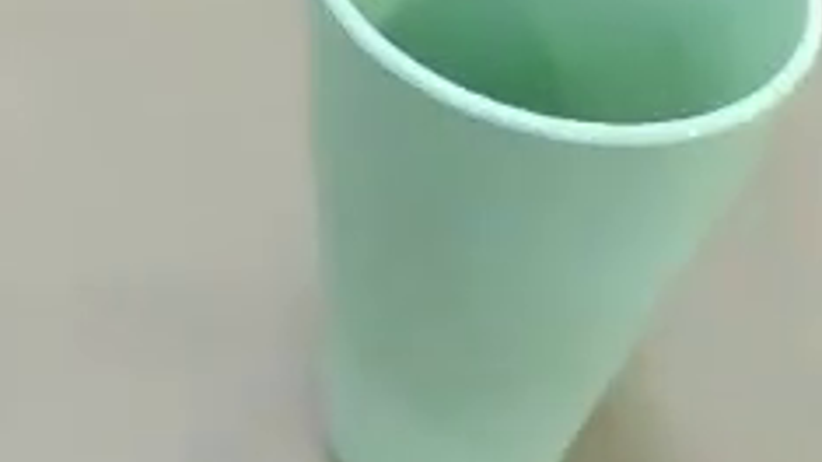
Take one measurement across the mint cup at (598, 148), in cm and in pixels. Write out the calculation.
Physical span ~ 7.8 cm
Endpoints: (317, 160), (761, 142)
Span in the image = sqrt((761 - 317)**2 + (160 - 142)**2) = 444 px
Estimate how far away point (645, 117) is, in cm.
27.0
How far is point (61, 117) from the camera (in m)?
0.36
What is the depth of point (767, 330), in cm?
36.7
